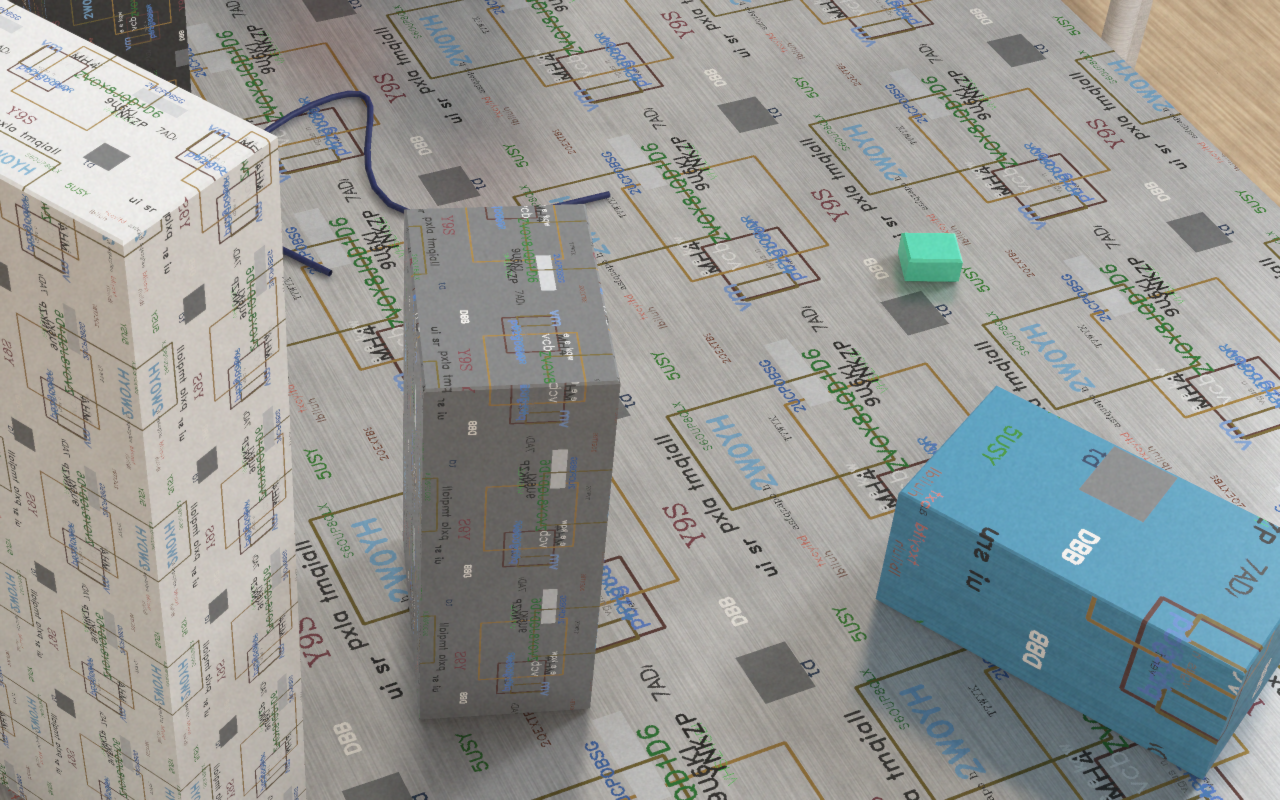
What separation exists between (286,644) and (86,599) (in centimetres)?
7.5

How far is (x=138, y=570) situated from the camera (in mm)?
639

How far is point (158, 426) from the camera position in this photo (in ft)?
1.97

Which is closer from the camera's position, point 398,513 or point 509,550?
point 509,550

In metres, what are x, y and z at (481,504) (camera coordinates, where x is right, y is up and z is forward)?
(-0.052, -0.034, 0.741)

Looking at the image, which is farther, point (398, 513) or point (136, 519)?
point (398, 513)

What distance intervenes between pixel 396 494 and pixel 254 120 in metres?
0.25

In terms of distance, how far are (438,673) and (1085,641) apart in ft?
0.76

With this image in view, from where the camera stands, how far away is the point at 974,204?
3.467 feet

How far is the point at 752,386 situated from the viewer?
95.5cm

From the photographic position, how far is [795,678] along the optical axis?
2.758 feet

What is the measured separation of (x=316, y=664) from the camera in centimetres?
82.8

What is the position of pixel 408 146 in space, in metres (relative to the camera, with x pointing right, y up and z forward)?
(-0.108, 0.118, 1.057)

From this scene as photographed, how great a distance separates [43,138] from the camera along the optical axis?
0.58 meters

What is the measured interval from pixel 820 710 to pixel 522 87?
395mm

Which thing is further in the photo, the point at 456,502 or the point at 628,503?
the point at 628,503

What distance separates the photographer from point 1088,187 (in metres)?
1.07
